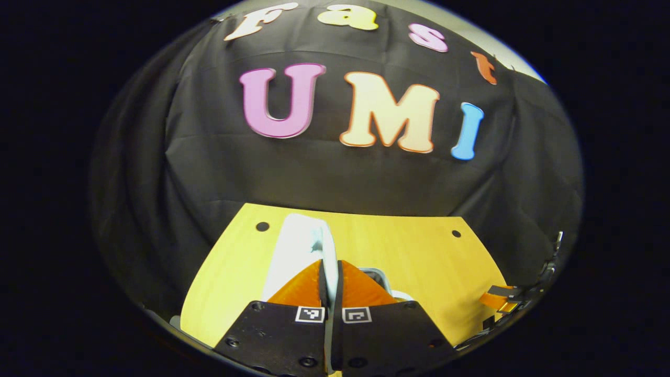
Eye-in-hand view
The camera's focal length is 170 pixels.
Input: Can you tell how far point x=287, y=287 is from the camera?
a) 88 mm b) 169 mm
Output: a
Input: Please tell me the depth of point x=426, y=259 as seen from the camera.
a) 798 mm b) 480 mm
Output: b
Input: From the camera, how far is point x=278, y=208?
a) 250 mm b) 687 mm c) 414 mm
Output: b
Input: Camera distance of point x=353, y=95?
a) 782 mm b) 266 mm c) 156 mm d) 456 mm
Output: d
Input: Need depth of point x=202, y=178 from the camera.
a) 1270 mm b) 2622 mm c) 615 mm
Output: c
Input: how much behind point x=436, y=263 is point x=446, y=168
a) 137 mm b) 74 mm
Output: a
